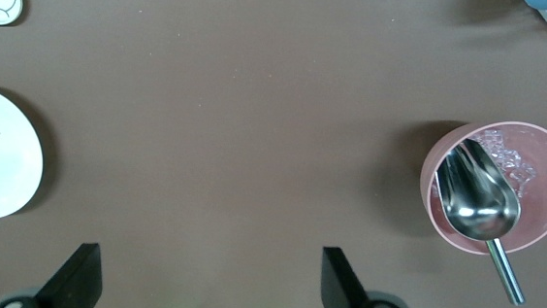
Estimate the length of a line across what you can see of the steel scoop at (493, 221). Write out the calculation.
Physical size ≈ 8.2 cm
Edges: (470, 238), (519, 203)
Apparent size = sqrt((519 - 470)^2 + (238 - 203)^2) = 60 px
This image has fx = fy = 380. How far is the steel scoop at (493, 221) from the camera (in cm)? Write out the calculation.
Distance = focal length * physical size / apparent size = 380 * 8.2 / 60 = 51.9 cm
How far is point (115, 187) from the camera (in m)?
0.625
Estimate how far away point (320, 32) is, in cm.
55.6
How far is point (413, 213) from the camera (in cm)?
62.2
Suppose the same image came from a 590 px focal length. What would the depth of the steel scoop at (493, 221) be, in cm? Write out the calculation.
Distance = focal length * physical size / apparent size = 590 * 8.2 / 60 = 80.6 cm
